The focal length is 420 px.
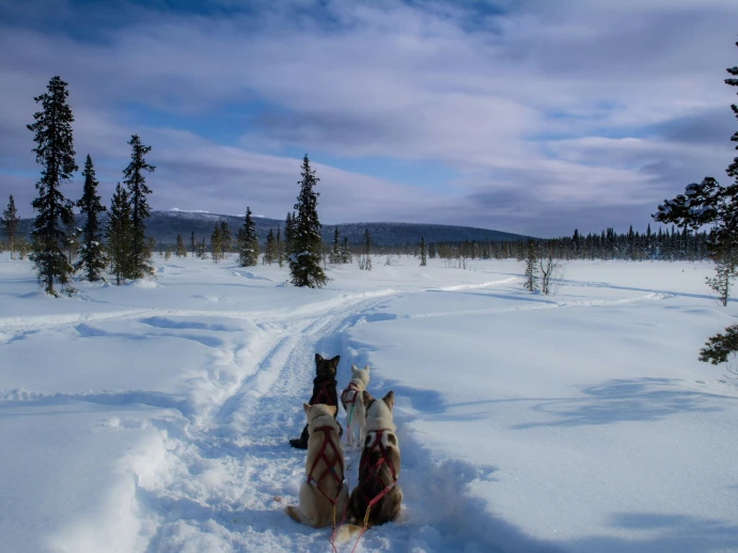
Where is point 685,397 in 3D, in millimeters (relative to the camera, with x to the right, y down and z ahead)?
(5648, 2175, 7814)

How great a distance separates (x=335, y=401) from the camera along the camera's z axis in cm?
663

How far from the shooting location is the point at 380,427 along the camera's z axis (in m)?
4.60

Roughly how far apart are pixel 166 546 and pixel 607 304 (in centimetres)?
3221

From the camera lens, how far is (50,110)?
24.1 m

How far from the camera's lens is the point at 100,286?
29.6 m

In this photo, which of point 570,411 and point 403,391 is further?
point 403,391

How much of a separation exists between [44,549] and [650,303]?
34.4 meters

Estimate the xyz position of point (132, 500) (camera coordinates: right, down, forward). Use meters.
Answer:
(-2.38, 2.26, 4.14)

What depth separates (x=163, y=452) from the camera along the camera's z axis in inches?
211

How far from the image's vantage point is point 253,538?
12.5ft

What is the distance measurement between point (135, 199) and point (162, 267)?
2546cm

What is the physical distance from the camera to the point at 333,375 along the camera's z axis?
7.11 meters

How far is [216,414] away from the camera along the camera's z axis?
704 centimetres

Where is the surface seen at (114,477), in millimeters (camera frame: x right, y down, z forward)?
(-2650, 2097, 4265)

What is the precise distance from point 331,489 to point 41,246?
2866 cm

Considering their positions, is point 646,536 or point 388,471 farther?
point 388,471

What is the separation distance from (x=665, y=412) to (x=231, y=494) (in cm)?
664

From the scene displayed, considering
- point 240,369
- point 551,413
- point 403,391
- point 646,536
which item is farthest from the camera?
point 240,369

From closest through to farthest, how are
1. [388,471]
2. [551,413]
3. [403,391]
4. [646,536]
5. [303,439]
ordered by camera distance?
[646,536] < [388,471] < [303,439] < [551,413] < [403,391]

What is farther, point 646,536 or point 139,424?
point 139,424

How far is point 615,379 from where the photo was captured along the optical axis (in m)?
9.84

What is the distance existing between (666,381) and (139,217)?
34.9 metres
